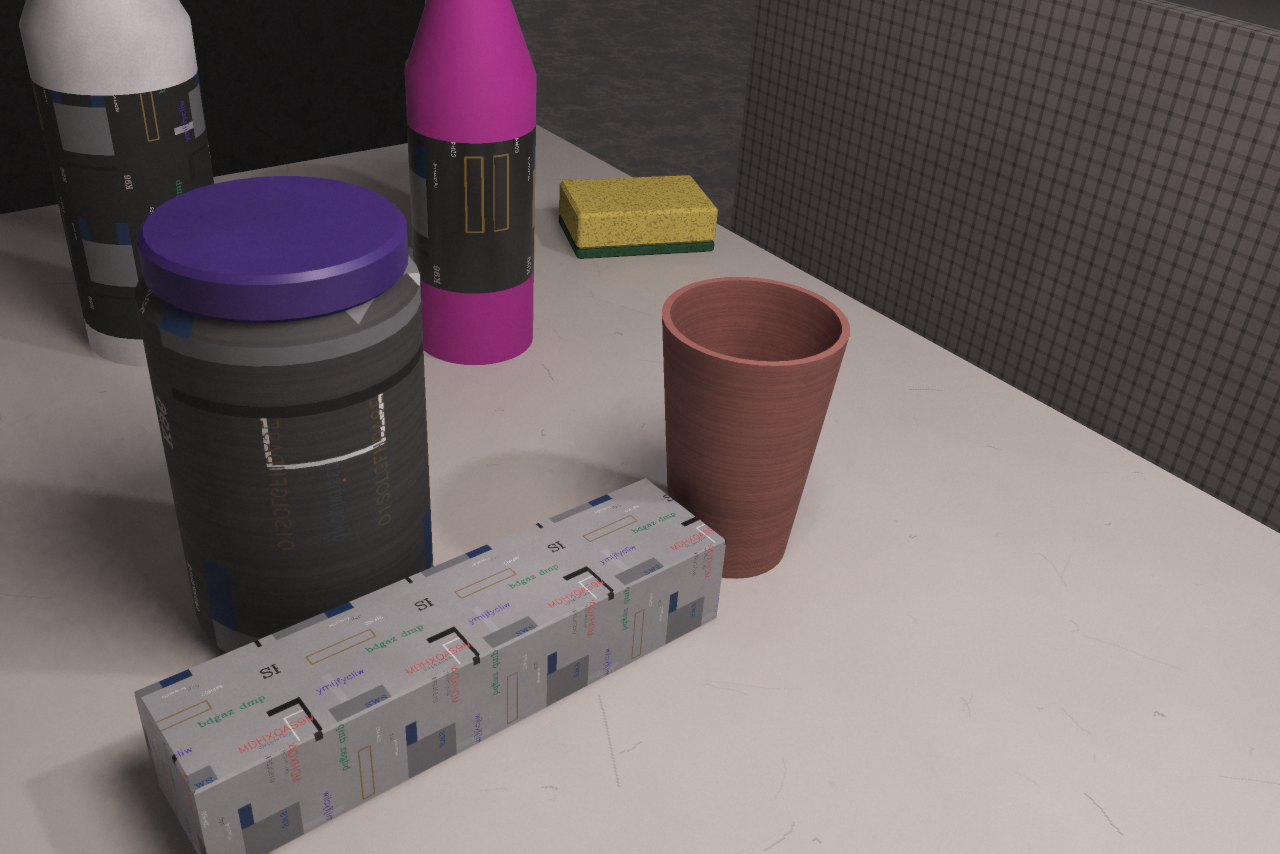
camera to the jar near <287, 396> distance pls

Around 0.341 meters.

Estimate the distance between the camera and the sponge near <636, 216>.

Approximately 0.694 meters.

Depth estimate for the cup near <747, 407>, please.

Around 0.409 meters.

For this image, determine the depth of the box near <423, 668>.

0.358 meters, roughly.

